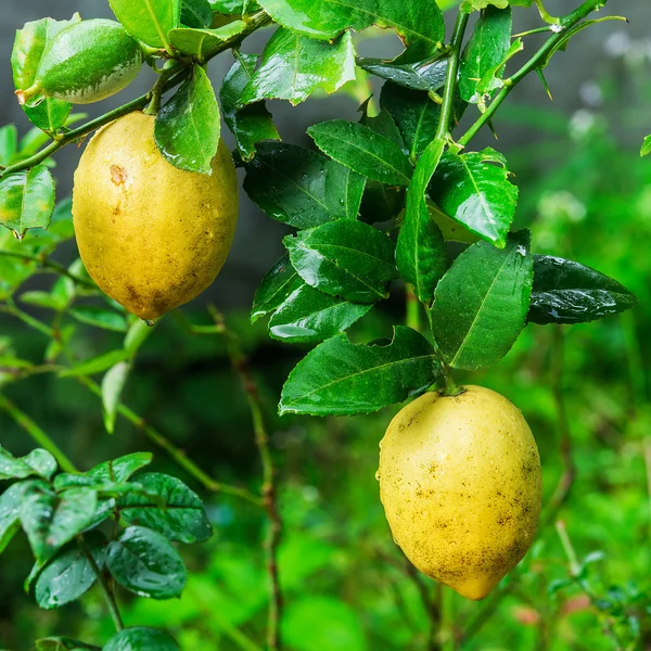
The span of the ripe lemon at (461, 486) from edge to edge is 7 centimetres.
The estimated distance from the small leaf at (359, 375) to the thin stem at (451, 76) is 15 centimetres.
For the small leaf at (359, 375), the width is 4 centimetres.
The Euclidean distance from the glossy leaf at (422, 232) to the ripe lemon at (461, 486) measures 11 centimetres.
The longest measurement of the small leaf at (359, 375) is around 7 centimetres.
